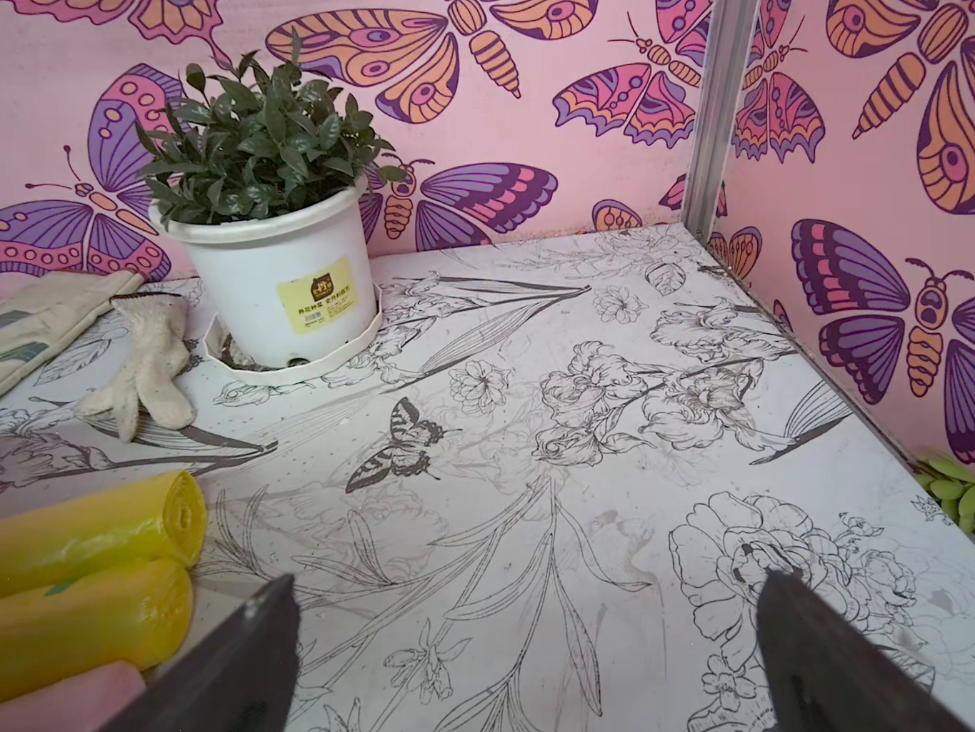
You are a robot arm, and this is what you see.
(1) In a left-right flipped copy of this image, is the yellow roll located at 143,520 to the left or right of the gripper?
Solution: Right
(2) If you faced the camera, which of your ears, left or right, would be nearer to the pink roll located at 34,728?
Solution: Right
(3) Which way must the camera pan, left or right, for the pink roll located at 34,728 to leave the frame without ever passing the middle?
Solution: Right
